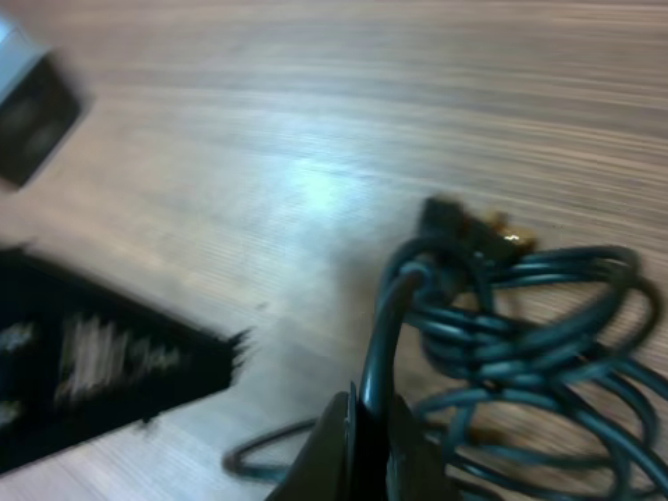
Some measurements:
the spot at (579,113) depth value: 0.212 metres
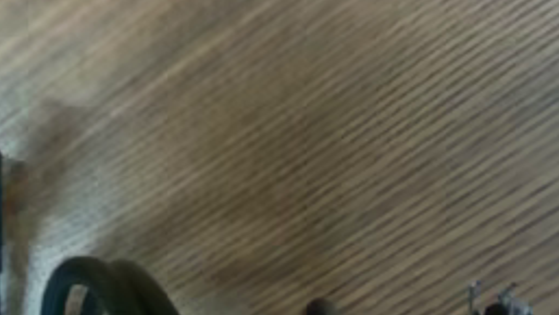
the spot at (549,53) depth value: 0.177 metres
